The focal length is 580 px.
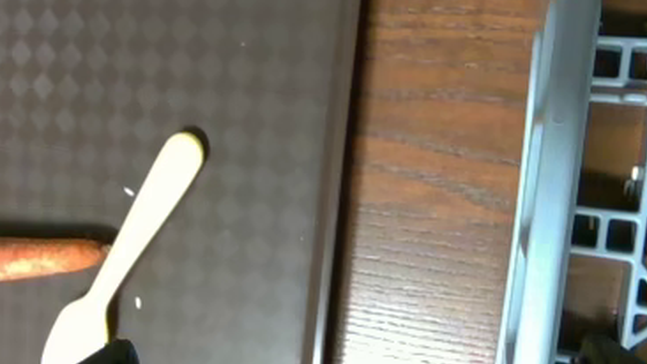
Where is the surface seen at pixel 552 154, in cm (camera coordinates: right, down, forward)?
(6.0, -0.7, 14.9)

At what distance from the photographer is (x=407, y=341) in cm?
26.6

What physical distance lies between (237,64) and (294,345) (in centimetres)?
14.2

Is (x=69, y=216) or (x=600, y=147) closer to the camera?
(x=600, y=147)

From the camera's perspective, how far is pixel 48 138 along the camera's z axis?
0.330 m

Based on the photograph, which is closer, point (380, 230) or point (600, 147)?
point (600, 147)

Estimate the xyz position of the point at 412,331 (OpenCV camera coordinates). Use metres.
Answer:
(0.042, 0.069, 0.264)

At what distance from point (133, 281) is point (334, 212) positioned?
0.123 m

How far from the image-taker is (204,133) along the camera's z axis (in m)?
0.295

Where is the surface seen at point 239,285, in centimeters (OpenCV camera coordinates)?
(-4.2, 5.2, 29.3)

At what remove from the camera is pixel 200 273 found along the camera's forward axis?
300 mm

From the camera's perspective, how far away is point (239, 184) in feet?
0.951

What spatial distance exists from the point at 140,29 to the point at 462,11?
0.548 feet

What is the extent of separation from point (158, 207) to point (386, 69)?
136 mm

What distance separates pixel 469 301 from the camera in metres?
0.255

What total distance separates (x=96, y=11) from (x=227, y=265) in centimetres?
15.6

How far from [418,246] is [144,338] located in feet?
0.524

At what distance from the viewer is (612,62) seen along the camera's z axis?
0.217m

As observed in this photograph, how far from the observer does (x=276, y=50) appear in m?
0.279

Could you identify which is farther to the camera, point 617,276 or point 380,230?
point 380,230

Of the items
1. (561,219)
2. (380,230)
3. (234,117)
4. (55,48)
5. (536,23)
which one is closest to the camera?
(561,219)

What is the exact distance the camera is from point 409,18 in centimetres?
25.7

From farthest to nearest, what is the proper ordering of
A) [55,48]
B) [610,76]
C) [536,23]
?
[55,48] > [536,23] > [610,76]
